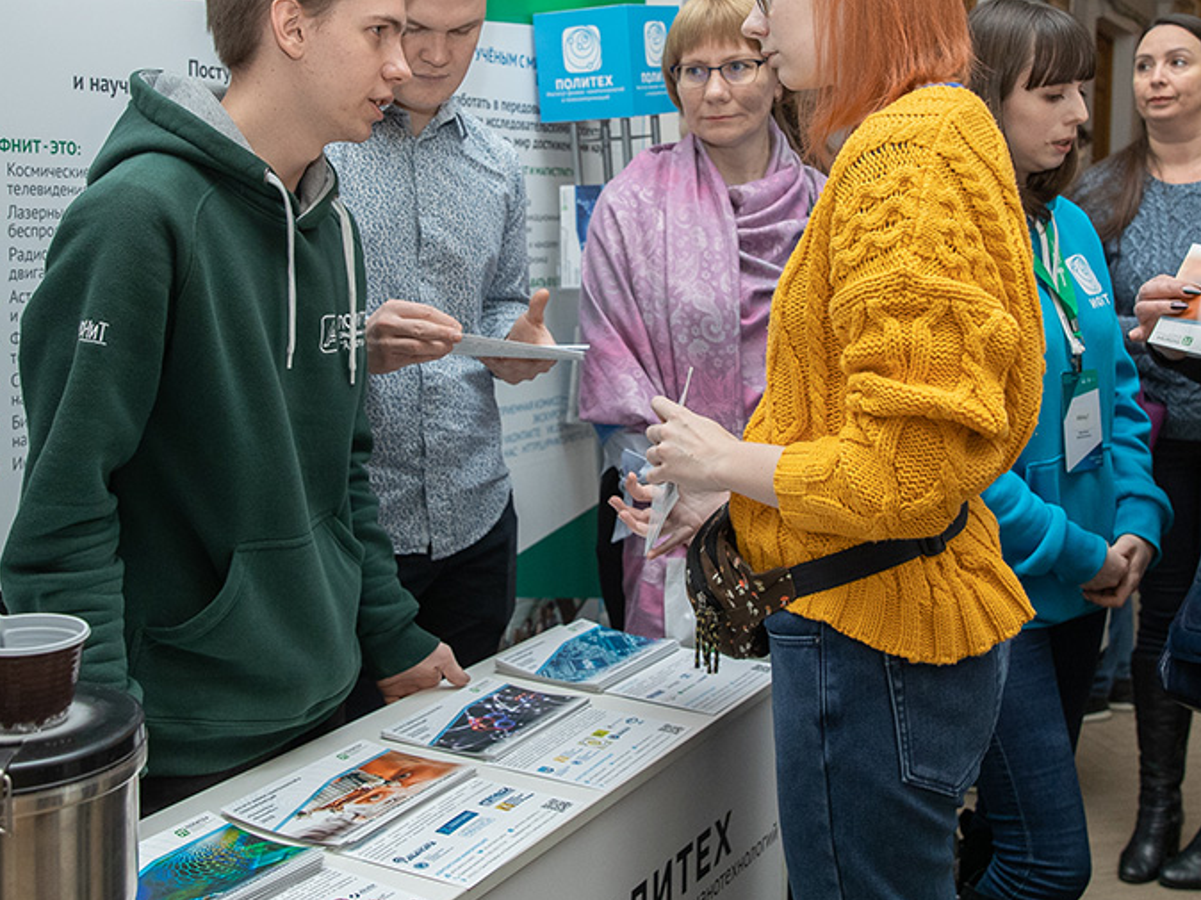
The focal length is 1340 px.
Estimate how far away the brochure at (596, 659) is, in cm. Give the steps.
Edge pixels: (495, 661), (676, 643)
Actual size ≈ 26.6 cm
Size in pixels = √((676 - 495)² + (661 - 643)²) = 182 px
Depth = focal length · actual size / size in pixels = 1340 · 26.6 / 182 = 195.8 cm
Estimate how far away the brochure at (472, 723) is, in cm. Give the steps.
Edge pixels: (383, 734), (587, 699)
Actual size ≈ 26.2 cm
Size in pixels = √((587 - 383)² + (734 - 699)²) = 207 px
Depth = focal length · actual size / size in pixels = 1340 · 26.2 / 207 = 169.6 cm
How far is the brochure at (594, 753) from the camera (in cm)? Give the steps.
Edge pixels: (498, 762), (690, 731)
Actual size ≈ 23.5 cm
Size in pixels = √((690 - 498)² + (762 - 731)²) = 194 px
Depth = focal length · actual size / size in pixels = 1340 · 23.5 / 194 = 162.3 cm
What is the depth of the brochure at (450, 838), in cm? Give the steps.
Edge pixels: (347, 855), (583, 802)
Actual size ≈ 24.9 cm
Size in pixels = √((583 - 347)² + (855 - 802)²) = 242 px
Depth = focal length · actual size / size in pixels = 1340 · 24.9 / 242 = 137.9 cm
